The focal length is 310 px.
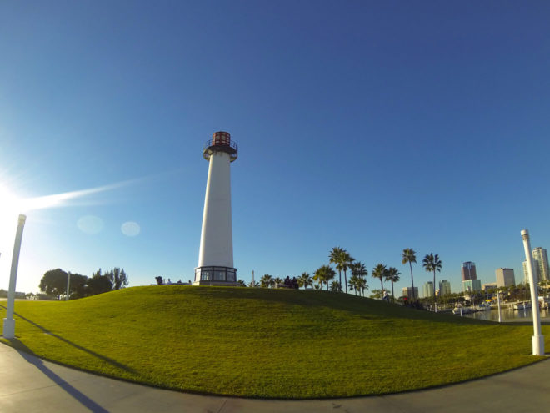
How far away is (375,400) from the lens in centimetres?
802

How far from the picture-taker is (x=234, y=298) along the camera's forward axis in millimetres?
27391

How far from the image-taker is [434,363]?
11.7 meters

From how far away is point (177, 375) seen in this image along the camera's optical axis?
383 inches

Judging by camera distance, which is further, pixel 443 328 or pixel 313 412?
pixel 443 328

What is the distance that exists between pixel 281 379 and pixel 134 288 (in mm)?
29246

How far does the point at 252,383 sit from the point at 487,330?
19150 mm

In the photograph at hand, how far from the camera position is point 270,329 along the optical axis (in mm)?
19094

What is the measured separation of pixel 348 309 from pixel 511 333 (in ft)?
36.9

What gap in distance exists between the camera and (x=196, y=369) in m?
10.5

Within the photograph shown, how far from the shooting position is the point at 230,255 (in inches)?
1772

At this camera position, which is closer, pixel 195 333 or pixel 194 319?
pixel 195 333

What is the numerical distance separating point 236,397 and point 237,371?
230cm

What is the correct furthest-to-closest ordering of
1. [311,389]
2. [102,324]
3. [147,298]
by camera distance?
[147,298] > [102,324] > [311,389]

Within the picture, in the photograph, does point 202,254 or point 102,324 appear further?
point 202,254

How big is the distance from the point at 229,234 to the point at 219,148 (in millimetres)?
14238

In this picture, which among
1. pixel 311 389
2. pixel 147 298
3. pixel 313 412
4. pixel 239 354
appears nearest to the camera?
pixel 313 412

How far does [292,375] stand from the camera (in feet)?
33.4

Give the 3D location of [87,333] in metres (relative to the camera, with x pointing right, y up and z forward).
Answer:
(-10.18, -6.86, 16.59)

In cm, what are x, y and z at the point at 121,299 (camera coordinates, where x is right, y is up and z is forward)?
(-1427, -858, 2842)

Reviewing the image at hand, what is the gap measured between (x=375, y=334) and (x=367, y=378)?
32.2 ft

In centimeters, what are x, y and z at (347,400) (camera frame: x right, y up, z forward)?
(189, -506, 802)

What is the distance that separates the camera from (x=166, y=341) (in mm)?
15062
